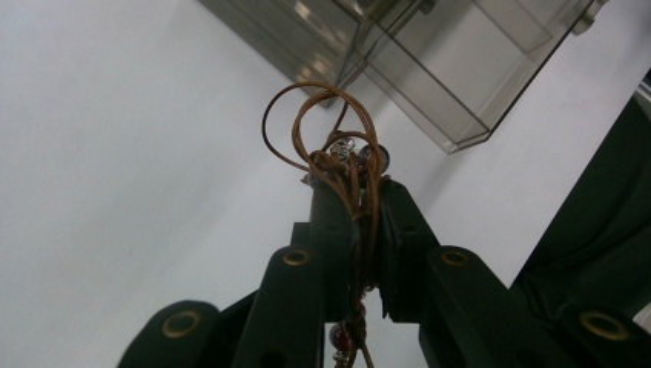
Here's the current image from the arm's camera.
> Estimate how far from the lens the spot at pixel column 63, row 45 is. Use a full sentence.
The distance between the lens and the spot at pixel column 63, row 45 is 0.213 m.
> Tell me how far into the scene the spot at pixel column 393, row 272 sits, measured from the camera. Use a full sentence.
Looking through the camera, the spot at pixel column 393, row 272 is about 0.078 m away.
> Is it the spot at pixel column 138, row 204 or the spot at pixel column 315, row 256 that's farther from the camera? Use a full sentence.
Of the spot at pixel column 138, row 204 and the spot at pixel column 315, row 256, the more remote from the camera is the spot at pixel column 138, row 204.
